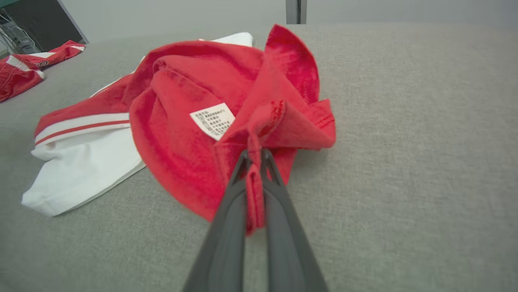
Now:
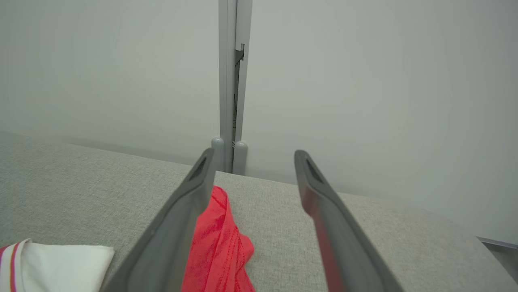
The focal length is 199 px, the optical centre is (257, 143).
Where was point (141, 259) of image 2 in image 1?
on the gripper
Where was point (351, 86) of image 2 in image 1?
out of view
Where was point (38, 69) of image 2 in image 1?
out of view
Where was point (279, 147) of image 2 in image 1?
[355, 22]
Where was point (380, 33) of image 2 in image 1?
out of view
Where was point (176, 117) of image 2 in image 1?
[258, 10]
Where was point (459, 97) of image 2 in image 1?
out of view
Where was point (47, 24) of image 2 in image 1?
out of view
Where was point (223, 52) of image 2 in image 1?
out of view
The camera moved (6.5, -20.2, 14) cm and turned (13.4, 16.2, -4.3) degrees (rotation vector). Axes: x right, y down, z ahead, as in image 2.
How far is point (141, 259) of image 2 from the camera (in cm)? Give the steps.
Match in image 1: it moves with the camera, so can't triangulate
Estimated depth ≈ 5.4 cm
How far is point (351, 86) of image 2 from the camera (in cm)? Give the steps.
Match in image 1: out of view, so can't triangulate
Estimated depth ≈ 43.6 cm
